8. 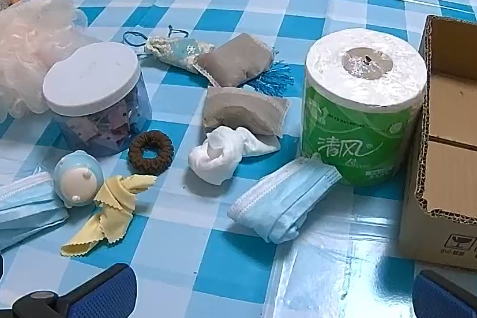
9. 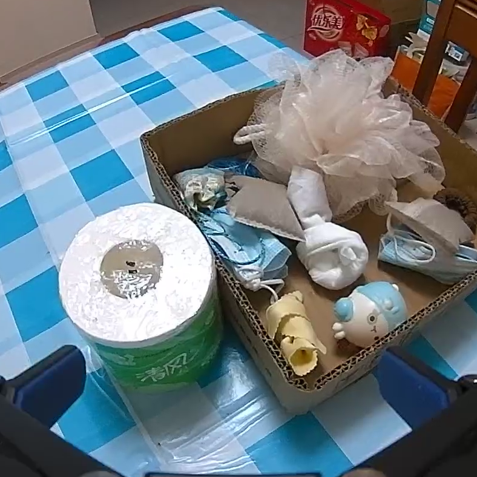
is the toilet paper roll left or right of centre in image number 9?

left

